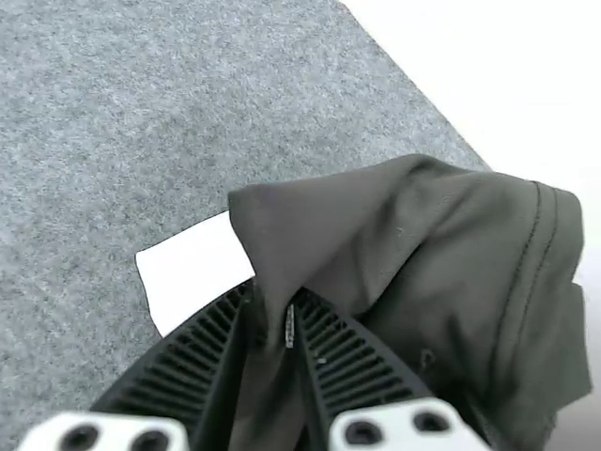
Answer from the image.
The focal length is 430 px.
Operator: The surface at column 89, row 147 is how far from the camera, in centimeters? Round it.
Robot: 32 centimeters.
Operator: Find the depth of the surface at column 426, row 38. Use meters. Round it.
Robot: Maybe 0.47 meters.
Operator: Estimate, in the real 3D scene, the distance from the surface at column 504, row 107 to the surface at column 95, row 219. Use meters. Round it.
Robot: 0.42 meters
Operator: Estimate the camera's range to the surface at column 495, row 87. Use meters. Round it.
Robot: It's 0.46 meters away.
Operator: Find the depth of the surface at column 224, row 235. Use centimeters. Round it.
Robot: Looks like 33 centimeters.
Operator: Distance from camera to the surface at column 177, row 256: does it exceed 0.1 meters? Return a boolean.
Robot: true
